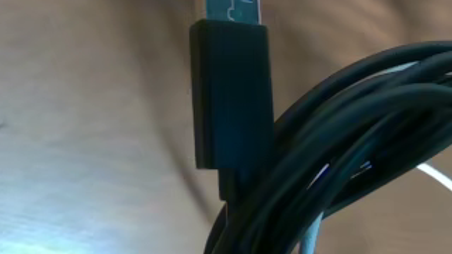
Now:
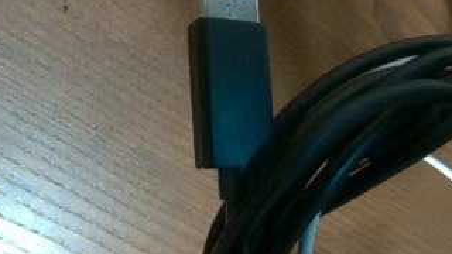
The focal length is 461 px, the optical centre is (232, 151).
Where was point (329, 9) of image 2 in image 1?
hidden
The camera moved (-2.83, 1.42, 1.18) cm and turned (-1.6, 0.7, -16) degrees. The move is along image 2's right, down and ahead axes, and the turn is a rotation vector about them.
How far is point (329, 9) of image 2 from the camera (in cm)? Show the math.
Match in image 1: hidden, so can't triangulate
Depth ≈ 21.8 cm
